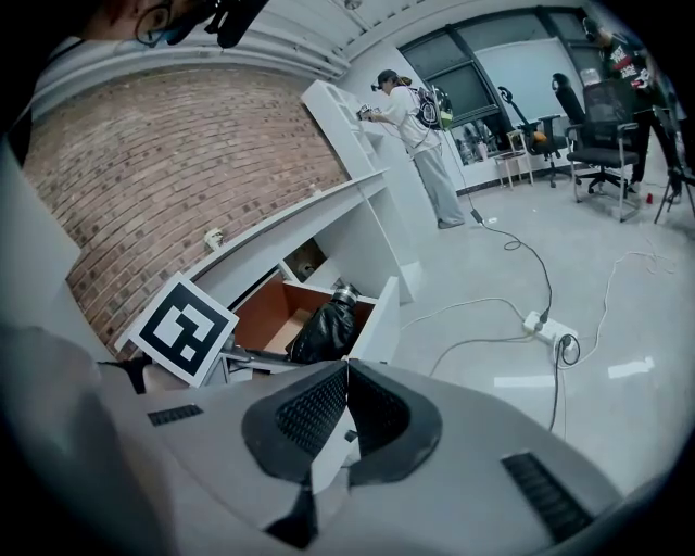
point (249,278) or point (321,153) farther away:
point (321,153)
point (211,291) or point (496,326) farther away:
point (496,326)
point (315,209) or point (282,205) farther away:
point (282,205)
